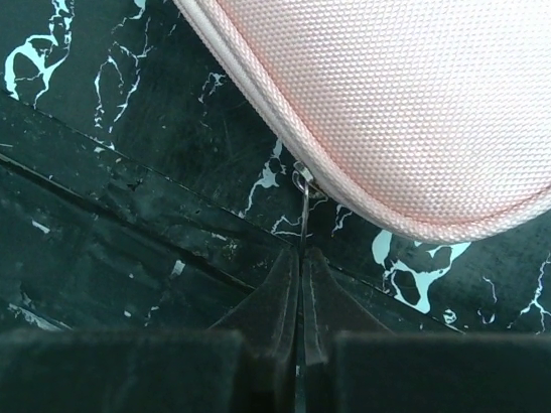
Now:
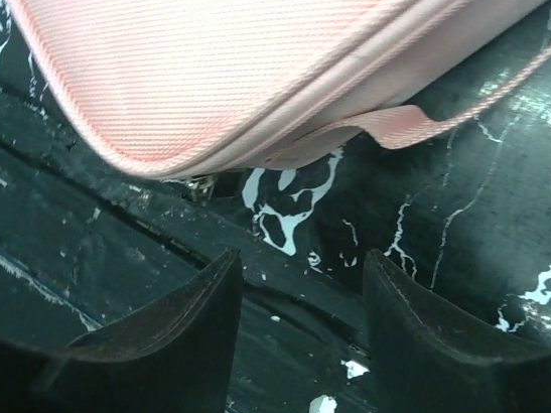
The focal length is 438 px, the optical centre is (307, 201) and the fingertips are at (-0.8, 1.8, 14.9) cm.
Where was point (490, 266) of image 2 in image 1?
out of view
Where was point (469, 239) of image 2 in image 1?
out of view
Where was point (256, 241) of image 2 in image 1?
[386, 298]
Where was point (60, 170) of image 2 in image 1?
[120, 214]
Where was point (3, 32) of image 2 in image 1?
[59, 48]
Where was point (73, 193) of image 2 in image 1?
[145, 243]
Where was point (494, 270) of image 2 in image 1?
out of view
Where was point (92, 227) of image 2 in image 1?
[173, 283]
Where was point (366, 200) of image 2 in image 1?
[507, 257]
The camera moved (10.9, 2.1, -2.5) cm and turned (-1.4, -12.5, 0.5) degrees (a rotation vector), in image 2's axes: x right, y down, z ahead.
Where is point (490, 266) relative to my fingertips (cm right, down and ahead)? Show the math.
Match in image 1: out of view, so can't triangulate
Depth ≈ 19.1 cm
Right of the camera = (x − centre x) × depth / focal length = (490 − 307) × 19.1 / 438 = 8.0 cm
Down from the camera = (y − centre y) × depth / focal length = (266 − 201) × 19.1 / 438 = 2.8 cm
Offset = (right, down, depth) − fingertips = (8.0, 2.8, 19.1) − (-0.8, 1.8, 14.9) = (8.8, 1.0, 4.2) cm
Is that point where the fingertips would close? no
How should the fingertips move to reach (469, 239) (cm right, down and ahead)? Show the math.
Match in image 1: out of view, so can't triangulate
Depth ≈ 19.3 cm
Right of the camera = (x − centre x) × depth / focal length = (469 − 307) × 19.3 / 438 = 7.1 cm
Down from the camera = (y − centre y) × depth / focal length = (239 − 201) × 19.3 / 438 = 1.7 cm
Offset = (right, down, depth) − fingertips = (7.1, 1.7, 19.3) − (-0.8, 1.8, 14.9) = (7.9, -0.1, 4.4) cm
Is that point where the fingertips would close? no
